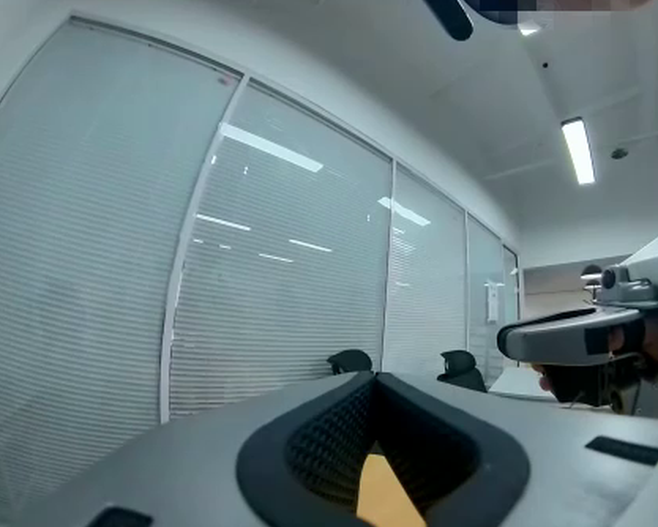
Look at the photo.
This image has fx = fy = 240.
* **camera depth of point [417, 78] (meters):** 1.91
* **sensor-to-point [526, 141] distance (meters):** 2.20
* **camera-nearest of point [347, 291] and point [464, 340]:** point [347, 291]
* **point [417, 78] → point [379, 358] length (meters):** 2.57
